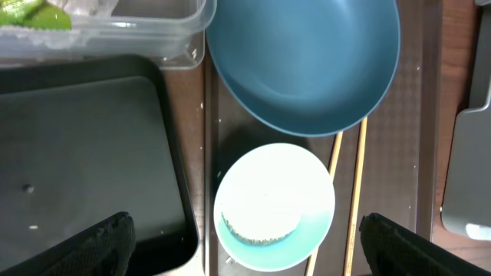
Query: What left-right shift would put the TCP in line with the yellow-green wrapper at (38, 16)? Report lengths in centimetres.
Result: left: 10.5 centimetres
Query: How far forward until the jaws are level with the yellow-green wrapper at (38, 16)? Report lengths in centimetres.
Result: 6.8 centimetres
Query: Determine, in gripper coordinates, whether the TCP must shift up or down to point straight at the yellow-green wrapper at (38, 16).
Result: up
